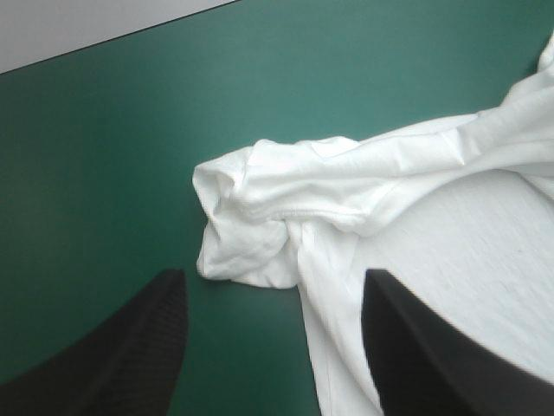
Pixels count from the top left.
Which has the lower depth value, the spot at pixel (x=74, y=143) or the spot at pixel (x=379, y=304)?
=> spot at pixel (x=379, y=304)
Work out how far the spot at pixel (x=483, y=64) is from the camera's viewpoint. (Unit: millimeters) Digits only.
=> 394
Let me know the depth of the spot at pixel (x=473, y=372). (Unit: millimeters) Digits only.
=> 71
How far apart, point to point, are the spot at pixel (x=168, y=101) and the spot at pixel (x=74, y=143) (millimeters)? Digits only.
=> 92
